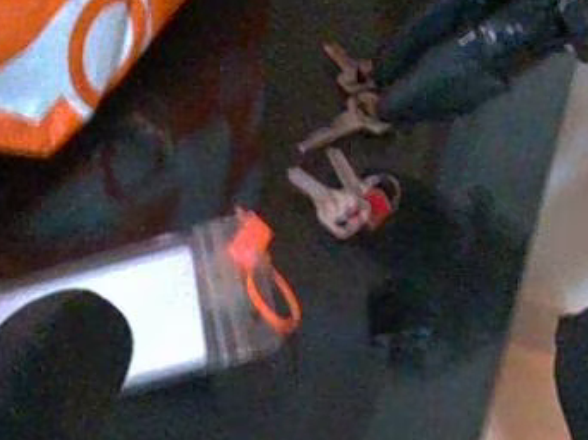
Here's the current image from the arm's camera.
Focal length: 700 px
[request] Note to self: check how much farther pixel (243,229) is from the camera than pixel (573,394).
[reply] About 19.2 cm.
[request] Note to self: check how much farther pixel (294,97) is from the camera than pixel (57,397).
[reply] About 29.4 cm.
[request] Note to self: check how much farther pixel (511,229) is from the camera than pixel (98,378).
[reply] About 22.4 cm.
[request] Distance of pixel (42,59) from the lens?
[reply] Somewhere near 30.8 cm.
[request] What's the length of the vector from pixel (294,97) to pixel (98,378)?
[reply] roughly 29.5 cm
